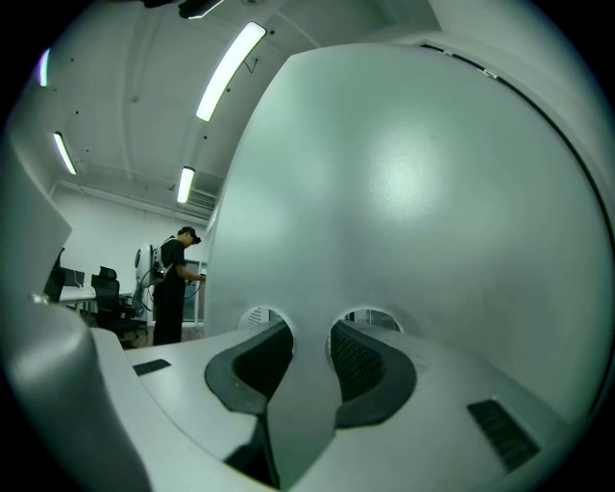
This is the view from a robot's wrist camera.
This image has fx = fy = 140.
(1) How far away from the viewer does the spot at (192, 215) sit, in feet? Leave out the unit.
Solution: 11.3
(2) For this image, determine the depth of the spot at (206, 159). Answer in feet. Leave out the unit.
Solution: 8.2
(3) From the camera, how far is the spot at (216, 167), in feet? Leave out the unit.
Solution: 9.1
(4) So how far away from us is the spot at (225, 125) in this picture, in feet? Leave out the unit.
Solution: 6.3
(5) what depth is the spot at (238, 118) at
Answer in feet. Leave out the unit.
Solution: 6.1
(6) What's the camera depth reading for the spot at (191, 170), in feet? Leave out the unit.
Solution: 5.9
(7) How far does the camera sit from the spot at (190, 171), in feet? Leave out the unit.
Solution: 5.9
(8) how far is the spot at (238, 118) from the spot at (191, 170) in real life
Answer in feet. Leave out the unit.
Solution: 3.9
